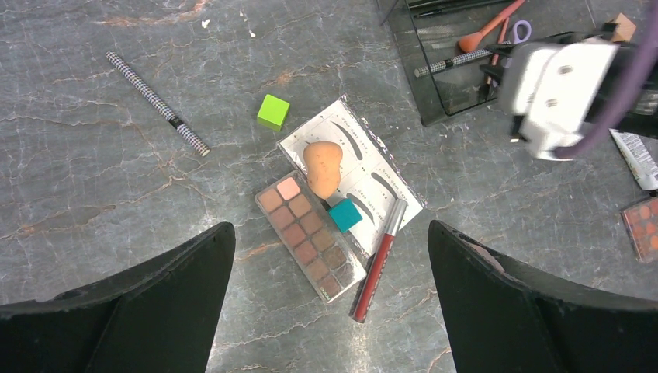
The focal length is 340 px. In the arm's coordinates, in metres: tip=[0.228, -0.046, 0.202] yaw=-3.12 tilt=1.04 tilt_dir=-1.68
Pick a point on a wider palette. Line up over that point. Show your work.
Wider palette: at (289, 203)
Where the gripper would land: (292, 233)
Error right in the image: about -0.004 m
Error up in the image: about 0.029 m
Image right, in the arm's axes = (cos(yaw), sin(yaw)) = (cos(-3.12), sin(-3.12)) = (-1.000, -0.022)
Image up, in the arm's axes = (-sin(yaw), cos(yaw)) = (0.022, -1.000)
Move = error right * image right + error up * image up = -0.004 * (-1.000, -0.022) + 0.029 * (0.022, -1.000) = (0.005, -0.029) m
Target = tip + move = (0.228, -0.046) + (0.005, -0.029) = (0.233, -0.075) m
Length of the move = sqrt(0.005^2 + (-0.029)^2) = 0.029 m
Already lined up (within 0.02 m)? 0.029 >= 0.02, so no
